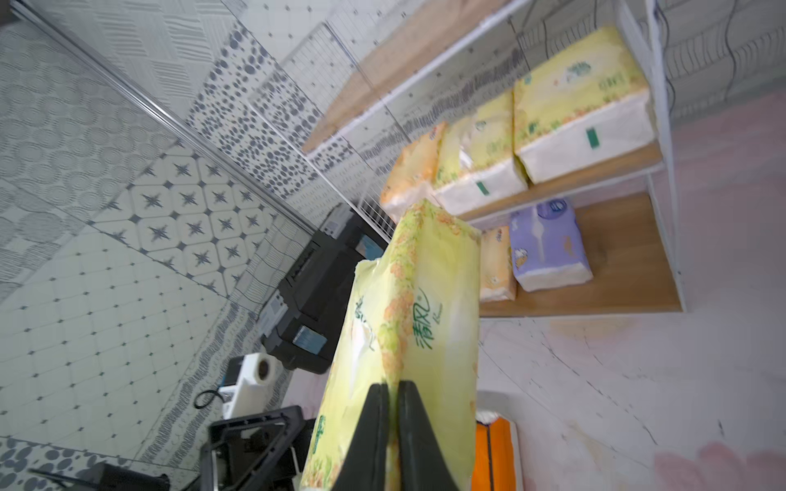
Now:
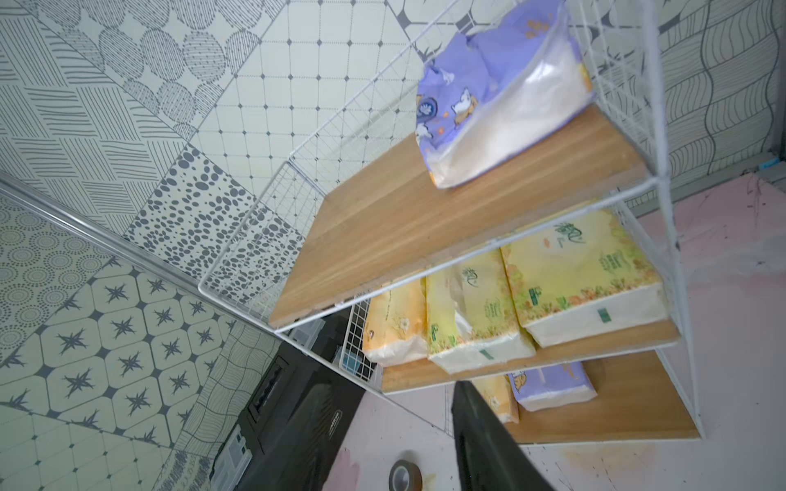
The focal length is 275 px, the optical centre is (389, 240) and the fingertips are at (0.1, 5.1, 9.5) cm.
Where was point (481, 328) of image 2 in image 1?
[480, 163]
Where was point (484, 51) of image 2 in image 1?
out of view
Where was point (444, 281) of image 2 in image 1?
[457, 135]
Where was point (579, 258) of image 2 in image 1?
[581, 86]
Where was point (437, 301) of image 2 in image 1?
[447, 152]
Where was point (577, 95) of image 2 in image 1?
out of view
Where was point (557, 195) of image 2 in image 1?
out of view
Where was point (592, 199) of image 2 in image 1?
out of view
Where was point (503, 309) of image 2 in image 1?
[503, 145]
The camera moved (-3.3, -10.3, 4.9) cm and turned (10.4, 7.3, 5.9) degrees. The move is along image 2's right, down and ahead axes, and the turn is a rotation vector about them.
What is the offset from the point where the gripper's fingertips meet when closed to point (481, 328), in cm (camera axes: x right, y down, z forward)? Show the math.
In image 1: (480, 163)
Lens distortion: small, but non-square pixels can throw off triangulation
Depth by eye ≈ 24.8 cm
Right of the camera ≈ 8.3 cm
Down from the camera ≈ 7.5 cm
Offset = (right, down, depth) − fingertips = (8.3, 7.5, 24.8) − (0.1, 5.1, 9.5) = (8.2, 2.4, 15.3) cm
Between the fingers? no
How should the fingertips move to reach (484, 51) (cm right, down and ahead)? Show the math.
In image 1: out of view, so can't triangulate
Depth by eye ≈ 17.4 cm
Right of the camera ≈ 6.1 cm
Down from the camera ≈ -11.1 cm
Offset = (right, down, depth) − fingertips = (6.1, -11.1, 17.4) − (0.1, 5.1, 9.5) = (6.0, -16.2, 7.9) cm
Between the fingers? no
